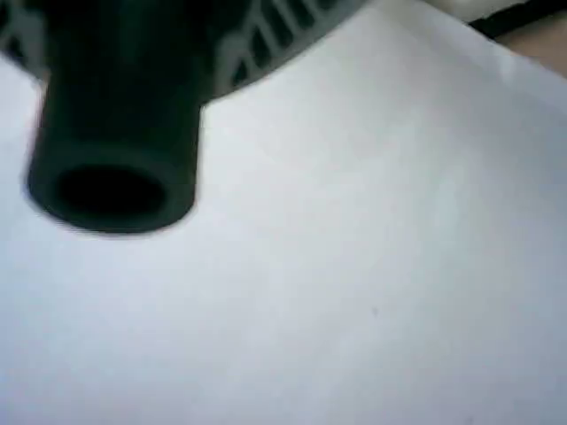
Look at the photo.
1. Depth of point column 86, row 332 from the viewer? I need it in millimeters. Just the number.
245
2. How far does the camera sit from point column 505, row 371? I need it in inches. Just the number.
10.2
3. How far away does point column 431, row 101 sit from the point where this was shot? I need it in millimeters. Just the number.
200
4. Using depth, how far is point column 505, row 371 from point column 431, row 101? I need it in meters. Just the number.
0.183
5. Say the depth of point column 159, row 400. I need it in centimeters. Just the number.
26.6
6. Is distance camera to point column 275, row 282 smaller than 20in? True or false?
true
